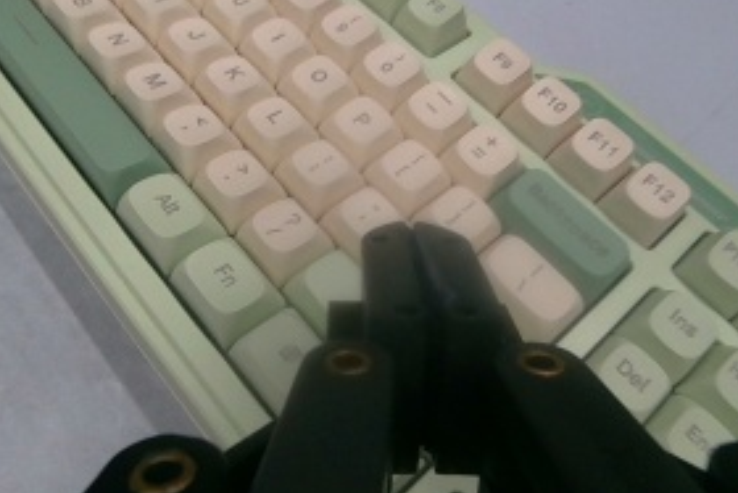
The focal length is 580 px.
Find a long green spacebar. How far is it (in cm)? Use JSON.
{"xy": [117, 156], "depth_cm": 14.1}
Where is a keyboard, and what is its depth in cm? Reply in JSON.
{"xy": [246, 98], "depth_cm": 15.6}
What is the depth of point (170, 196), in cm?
13.7
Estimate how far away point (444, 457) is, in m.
0.080
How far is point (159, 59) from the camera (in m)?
0.161
